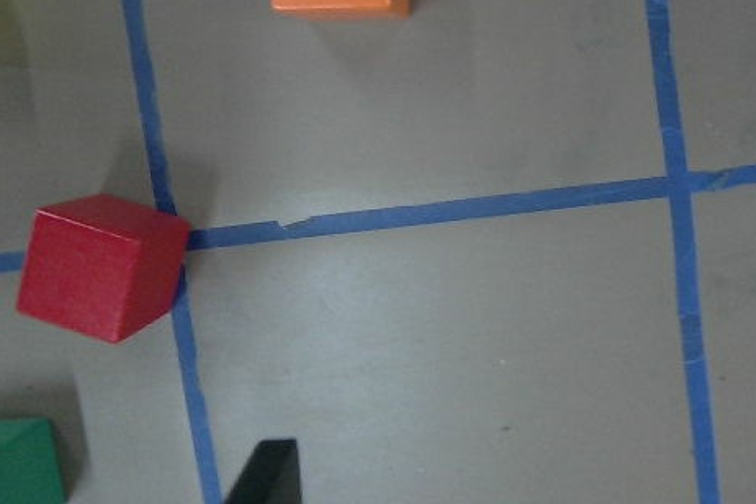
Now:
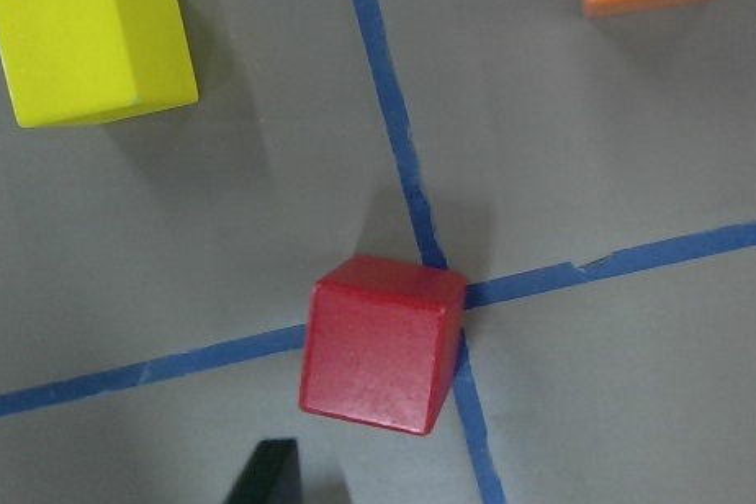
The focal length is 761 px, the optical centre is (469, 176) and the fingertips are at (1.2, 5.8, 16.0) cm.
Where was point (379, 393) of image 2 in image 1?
[83, 307]
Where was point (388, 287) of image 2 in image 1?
[103, 220]
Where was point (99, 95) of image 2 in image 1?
out of view
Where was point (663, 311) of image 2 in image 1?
[347, 270]
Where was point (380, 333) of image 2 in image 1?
[86, 256]
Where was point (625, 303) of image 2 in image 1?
[318, 259]
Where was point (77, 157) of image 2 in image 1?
out of view
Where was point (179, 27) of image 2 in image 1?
out of view
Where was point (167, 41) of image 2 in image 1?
out of view
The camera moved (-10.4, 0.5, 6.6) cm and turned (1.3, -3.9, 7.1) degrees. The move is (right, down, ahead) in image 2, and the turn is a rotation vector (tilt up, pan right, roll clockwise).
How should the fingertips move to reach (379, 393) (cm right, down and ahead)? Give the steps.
Match in image 1: (83, 307)
Lens distortion: small
Corrected for the turn = (83, 307) rotated by (-1.3, 3.9, -7.1) degrees = (164, 363)
Shift in x = 164 − 379 = -215 px
Pixels from centre = 164 − 469 = -305 px
Depth = (focal length × move right − pixels from centre × move ahead) / shift = (761 × (-10.4) − (-305) × 6.6) / (-215) = (-7914.4 − (-2013)) / (-215) = -5901.4 / (-215) = 27.4 cm
Right of the camera = (x − centre x) × depth / focal length = (379 − 469) × 27.4 / 761 = -3.2 cm
Down from the camera = (y − centre y) × depth / focal length = (393 − 176) × 27.4 / 761 = 7.8 cm
Offset = (right, down, depth) − fingertips = (-3.2, 7.8, 27.4) − (1.2, 5.8, 16.0) = (-4.4, 2.0, 11.4) cm
Would closing now pinch that exact spot? no
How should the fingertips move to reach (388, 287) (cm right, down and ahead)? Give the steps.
Match in image 1: (103, 220)
Lens distortion: small
Corrected for the turn = (103, 220) rotated by (-1.3, 3.9, -7.1) degrees = (173, 276)
Shift in x = 173 − 388 = -215 px
Pixels from centre = 173 − 469 = -296 px
Depth = (focal length × move right − pixels from centre × move ahead) / shift = (761 × (-10.4) − (-296) × 6.6) / (-215) = (-7914.4 − (-1953.6)) / (-215) = -5960.8 / (-215) = 27.7 cm
Right of the camera = (x − centre x) × depth / focal length = (388 − 469) × 27.7 / 761 = -2.9 cm
Down from the camera = (y − centre y) × depth / focal length = (287 − 176) × 27.7 / 761 = 4.0 cm
Offset = (right, down, depth) − fingertips = (-2.9, 4.0, 27.7) − (1.2, 5.8, 16.0) = (-4.1, -1.8, 11.7) cm
Would closing now pinch that exact spot? no
